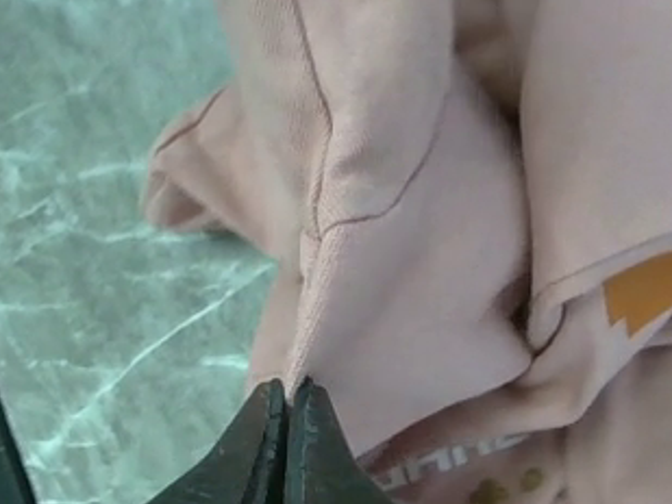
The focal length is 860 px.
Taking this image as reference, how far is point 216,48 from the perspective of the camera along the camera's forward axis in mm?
337

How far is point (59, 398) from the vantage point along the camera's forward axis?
36.0 centimetres

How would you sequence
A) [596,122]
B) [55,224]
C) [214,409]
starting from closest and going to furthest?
[596,122] < [214,409] < [55,224]

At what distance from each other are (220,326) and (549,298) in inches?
6.58

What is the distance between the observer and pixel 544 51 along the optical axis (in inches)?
7.73

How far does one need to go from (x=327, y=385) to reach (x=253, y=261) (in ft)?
0.581

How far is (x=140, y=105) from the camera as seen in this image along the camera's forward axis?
0.350 m

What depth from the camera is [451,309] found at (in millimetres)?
178

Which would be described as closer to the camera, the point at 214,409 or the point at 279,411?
the point at 279,411

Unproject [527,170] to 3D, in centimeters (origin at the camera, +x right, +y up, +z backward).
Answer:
(4.4, 1.8, -19.7)

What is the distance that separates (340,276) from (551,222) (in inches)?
2.79

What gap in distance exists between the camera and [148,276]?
0.345 meters

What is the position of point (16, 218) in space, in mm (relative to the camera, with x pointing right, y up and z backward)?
(-140, 15, -374)

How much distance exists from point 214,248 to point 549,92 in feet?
0.562

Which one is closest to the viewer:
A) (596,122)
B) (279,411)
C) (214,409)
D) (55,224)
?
(279,411)

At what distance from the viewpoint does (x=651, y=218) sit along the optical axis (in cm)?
19.5

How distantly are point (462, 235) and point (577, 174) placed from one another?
0.112ft

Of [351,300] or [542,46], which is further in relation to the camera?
[542,46]

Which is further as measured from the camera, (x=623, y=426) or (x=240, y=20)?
(x=623, y=426)

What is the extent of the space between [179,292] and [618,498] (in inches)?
7.26

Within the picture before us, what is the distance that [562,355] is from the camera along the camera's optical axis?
203 mm

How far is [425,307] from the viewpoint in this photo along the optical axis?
17.1 centimetres

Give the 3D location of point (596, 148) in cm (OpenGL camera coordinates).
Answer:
(5.8, 2.3, -19.4)
